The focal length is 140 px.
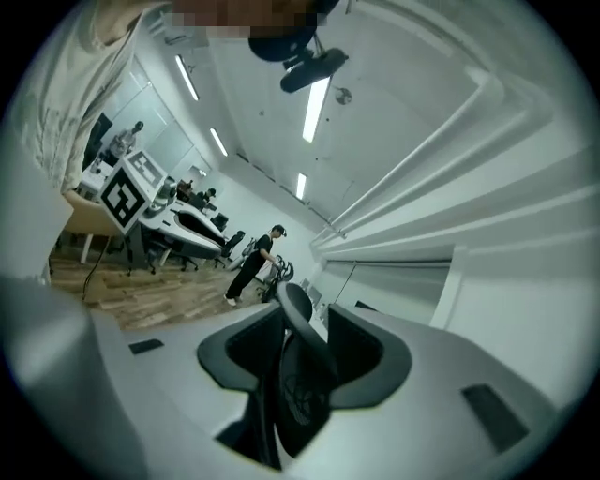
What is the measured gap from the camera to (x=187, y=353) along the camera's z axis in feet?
0.13
